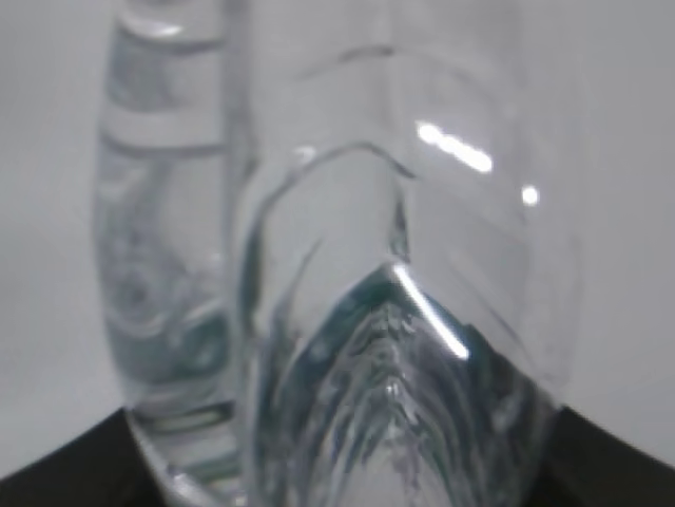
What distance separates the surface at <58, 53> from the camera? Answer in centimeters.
About 23.5 cm
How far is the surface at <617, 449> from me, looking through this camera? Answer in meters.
About 0.071 m
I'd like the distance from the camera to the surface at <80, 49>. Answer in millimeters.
About 247 mm
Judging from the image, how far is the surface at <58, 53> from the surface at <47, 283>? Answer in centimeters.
About 10.5 cm
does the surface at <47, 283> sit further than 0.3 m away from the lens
Nope
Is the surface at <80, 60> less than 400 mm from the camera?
Yep
